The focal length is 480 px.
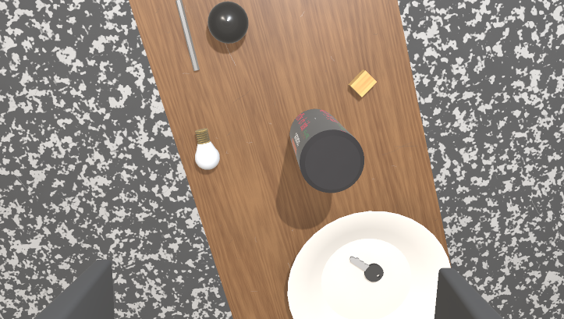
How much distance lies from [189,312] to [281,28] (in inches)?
13.36

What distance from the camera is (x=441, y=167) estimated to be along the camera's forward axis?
529mm

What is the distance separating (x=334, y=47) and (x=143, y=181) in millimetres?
251

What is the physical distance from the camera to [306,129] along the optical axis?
0.416 metres

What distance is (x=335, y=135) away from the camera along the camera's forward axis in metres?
0.378

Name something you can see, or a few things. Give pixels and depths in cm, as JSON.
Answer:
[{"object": "block", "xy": [362, 83], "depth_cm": 48.9}, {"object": "key", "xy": [369, 269], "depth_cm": 54.6}, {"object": "plate", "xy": [359, 302], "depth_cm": 55.9}, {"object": "bulb", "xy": [206, 150], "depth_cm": 48.9}, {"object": "can", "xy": [326, 151], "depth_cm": 38.0}, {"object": "ball", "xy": [228, 22], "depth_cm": 44.3}]

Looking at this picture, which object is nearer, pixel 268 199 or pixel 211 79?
pixel 211 79

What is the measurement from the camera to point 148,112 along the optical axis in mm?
500

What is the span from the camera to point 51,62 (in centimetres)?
48.4

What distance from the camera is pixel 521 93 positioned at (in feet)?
1.687

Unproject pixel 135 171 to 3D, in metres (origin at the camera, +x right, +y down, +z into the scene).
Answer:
(-0.160, 0.014, 0.515)

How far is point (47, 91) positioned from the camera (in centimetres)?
49.0

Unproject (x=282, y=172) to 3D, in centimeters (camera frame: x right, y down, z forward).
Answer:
(0.0, 1.5, 52.2)

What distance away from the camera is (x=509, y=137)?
525 millimetres

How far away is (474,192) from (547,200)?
8.5cm

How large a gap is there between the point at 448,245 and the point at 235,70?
313 mm
